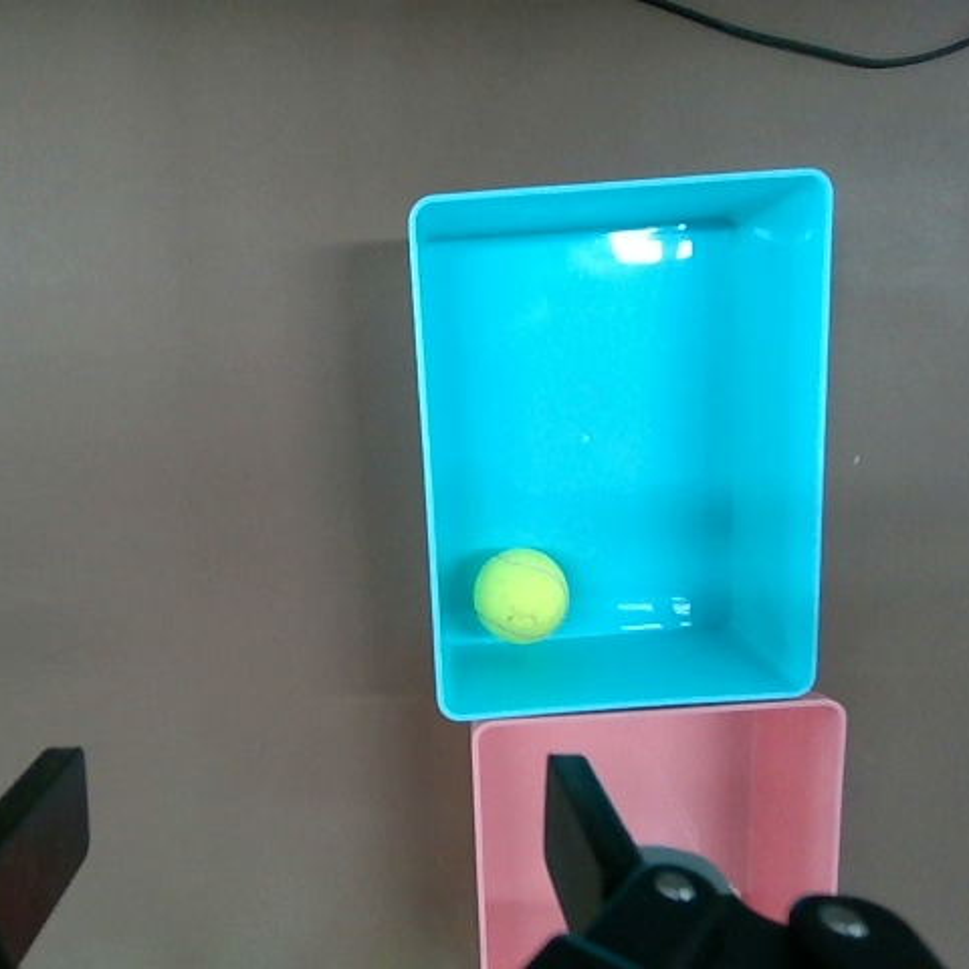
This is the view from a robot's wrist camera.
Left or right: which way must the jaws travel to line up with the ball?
Right, judging by the image.
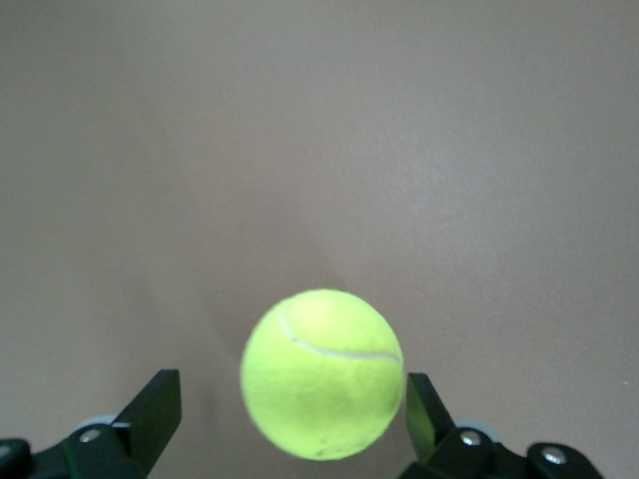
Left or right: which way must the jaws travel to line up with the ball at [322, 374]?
Right, judging by the image.
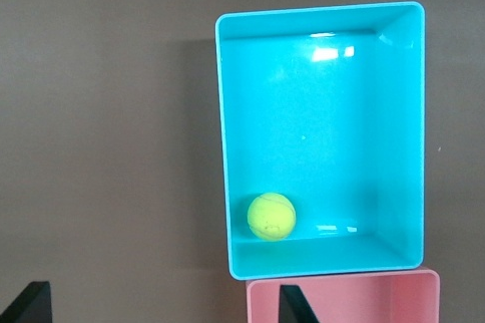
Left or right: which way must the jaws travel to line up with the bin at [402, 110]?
Right, judging by the image.
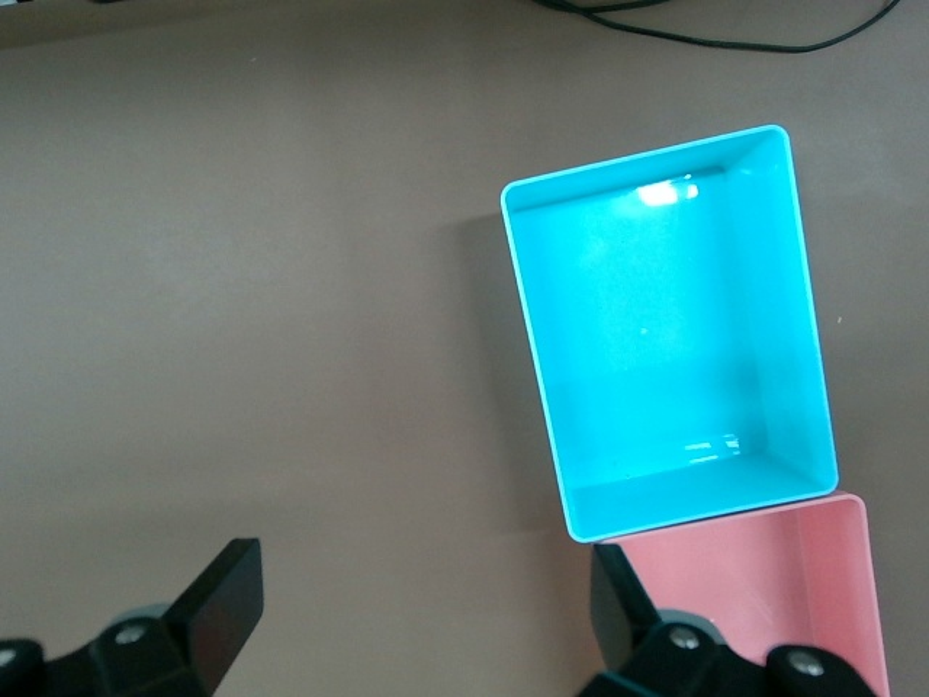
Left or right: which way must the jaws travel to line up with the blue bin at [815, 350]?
Right, judging by the image.
